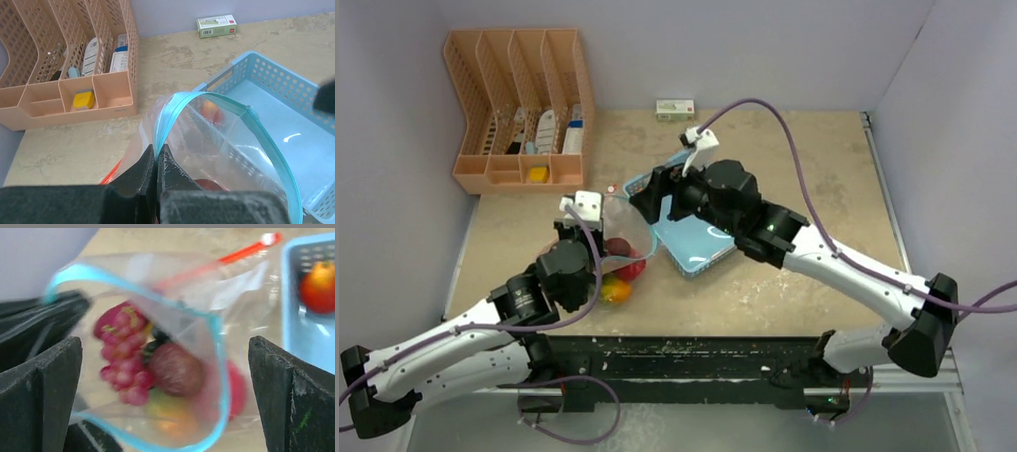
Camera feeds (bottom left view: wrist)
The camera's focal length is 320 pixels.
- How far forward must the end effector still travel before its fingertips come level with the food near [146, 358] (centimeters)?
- 10.0 centimeters
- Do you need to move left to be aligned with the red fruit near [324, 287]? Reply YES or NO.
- NO
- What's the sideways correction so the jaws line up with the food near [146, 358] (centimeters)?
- Left 2.3 centimeters
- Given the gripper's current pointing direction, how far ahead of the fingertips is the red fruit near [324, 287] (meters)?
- 0.167 meters
